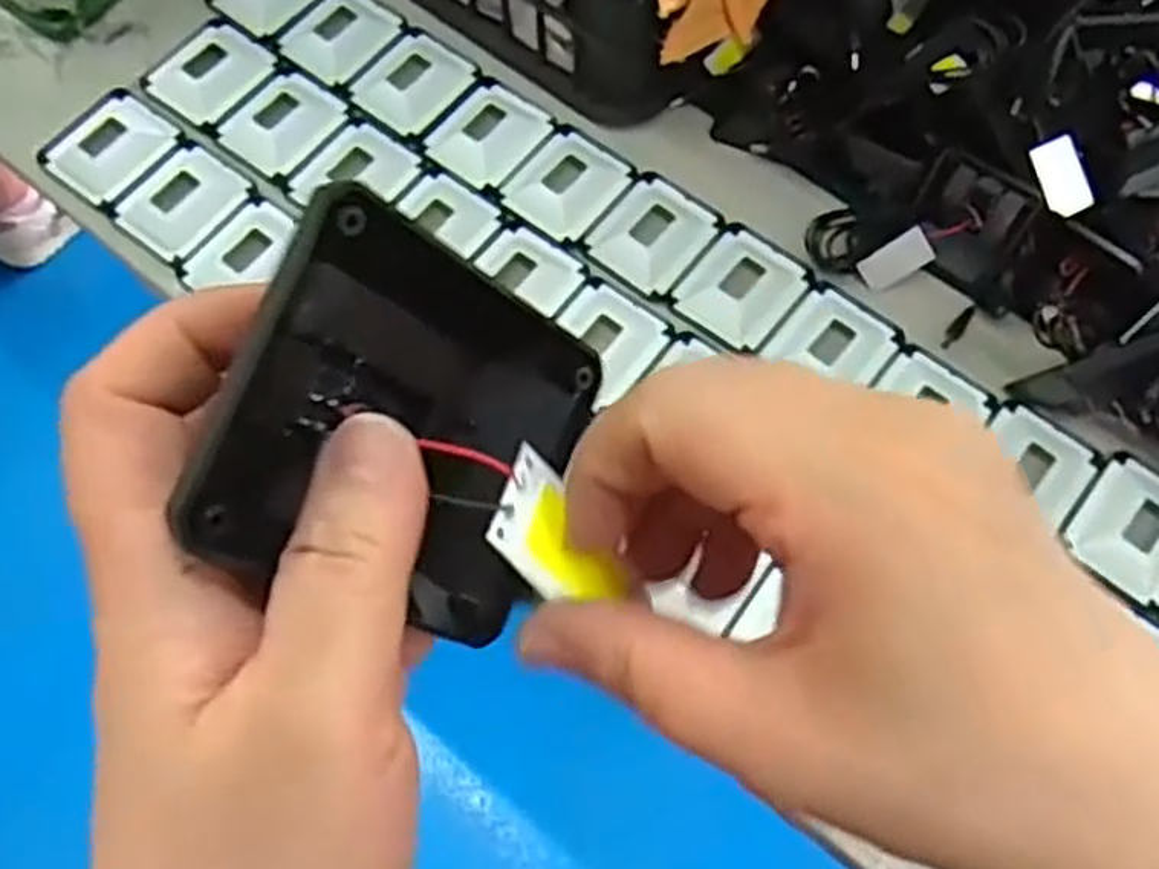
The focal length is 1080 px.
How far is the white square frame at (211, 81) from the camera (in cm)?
76.2
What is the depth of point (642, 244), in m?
0.707
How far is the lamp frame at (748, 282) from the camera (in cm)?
69.5
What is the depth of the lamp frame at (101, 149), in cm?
73.8
